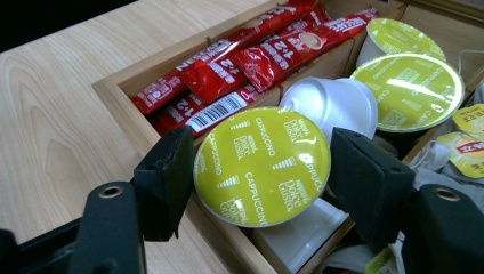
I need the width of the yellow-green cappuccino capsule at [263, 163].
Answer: 4.4 centimetres.
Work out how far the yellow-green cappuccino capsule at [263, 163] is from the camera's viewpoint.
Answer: 7.9 centimetres.
